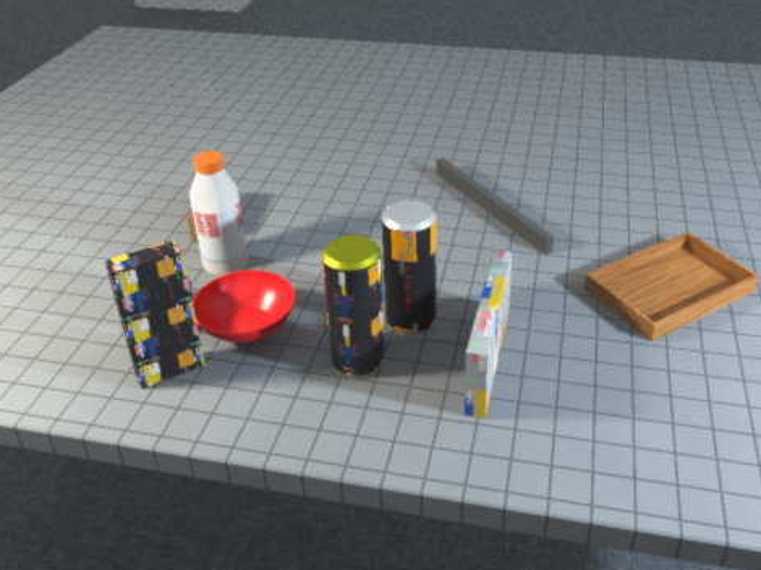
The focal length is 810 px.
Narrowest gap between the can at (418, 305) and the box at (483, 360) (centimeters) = 5
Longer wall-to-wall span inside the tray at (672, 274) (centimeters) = 15
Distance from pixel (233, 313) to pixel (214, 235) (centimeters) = 9
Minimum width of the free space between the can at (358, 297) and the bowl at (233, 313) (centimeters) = 5
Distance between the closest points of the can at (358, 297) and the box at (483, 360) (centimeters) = 9
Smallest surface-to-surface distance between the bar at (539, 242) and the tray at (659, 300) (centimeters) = 7
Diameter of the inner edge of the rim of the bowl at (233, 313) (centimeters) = 10
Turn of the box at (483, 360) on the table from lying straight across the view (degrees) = 75
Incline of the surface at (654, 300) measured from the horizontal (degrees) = 0
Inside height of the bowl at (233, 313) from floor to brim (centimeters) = 3
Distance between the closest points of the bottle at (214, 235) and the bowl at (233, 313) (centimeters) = 5
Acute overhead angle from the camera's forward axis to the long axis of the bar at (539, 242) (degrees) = 29
